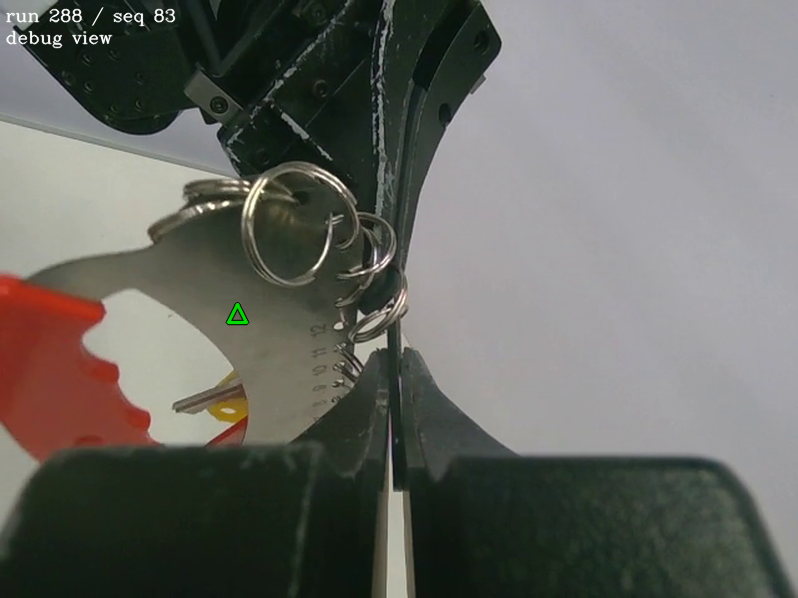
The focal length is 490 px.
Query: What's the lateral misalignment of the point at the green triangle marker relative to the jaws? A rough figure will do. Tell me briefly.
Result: I'd say 5 cm to the left.
